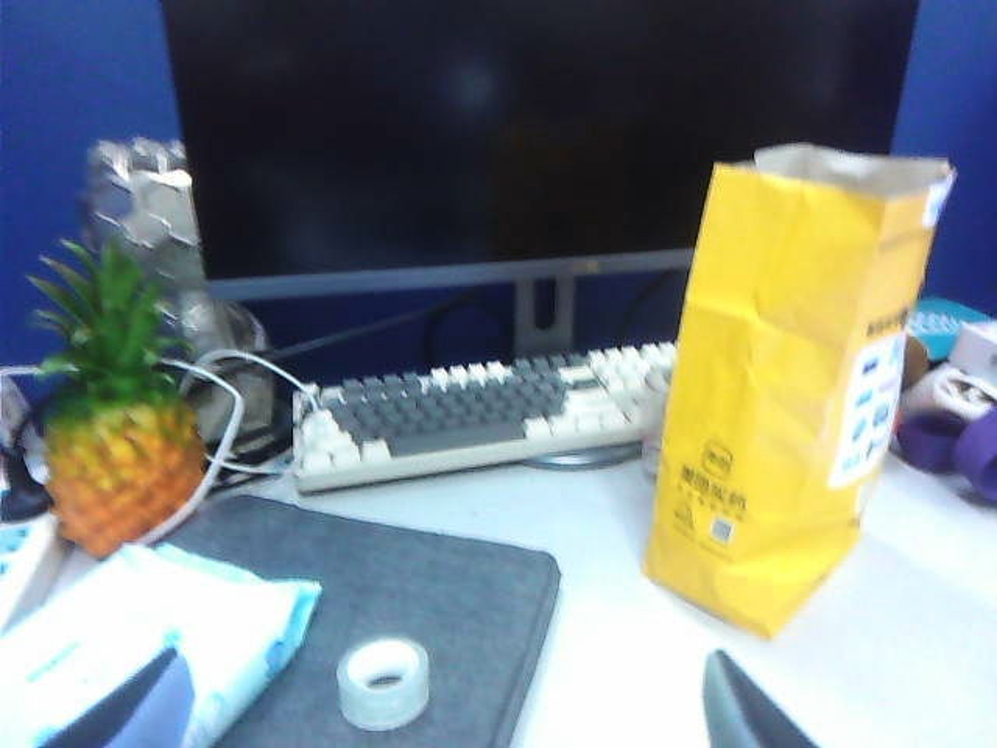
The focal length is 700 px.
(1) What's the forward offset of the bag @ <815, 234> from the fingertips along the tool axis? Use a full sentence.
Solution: The along-axis distance from the fingertips to the bag @ <815, 234> works out to 274 mm.
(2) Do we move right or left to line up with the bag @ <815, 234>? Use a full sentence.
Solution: To grasp the bag @ <815, 234>, the jaws have to slide right.
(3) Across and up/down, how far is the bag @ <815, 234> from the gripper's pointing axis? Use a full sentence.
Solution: The gripper should go 155 mm to the right and 28 mm down.
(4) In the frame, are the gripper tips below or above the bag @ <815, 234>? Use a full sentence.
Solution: The gripper tips appear below the bag @ <815, 234> in the frame.
